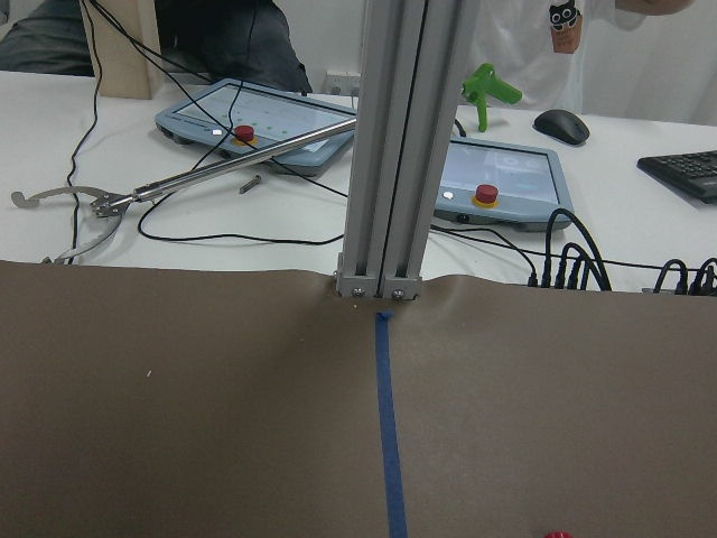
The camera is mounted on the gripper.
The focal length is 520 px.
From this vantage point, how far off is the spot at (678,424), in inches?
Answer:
14.3 inches.
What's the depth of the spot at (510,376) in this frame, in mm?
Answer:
382 millimetres.
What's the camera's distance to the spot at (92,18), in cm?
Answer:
86.0 centimetres.
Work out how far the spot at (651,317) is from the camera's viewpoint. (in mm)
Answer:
447 millimetres.
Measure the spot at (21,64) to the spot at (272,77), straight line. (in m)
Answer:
0.497 metres.
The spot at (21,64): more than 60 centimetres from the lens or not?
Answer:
Yep.
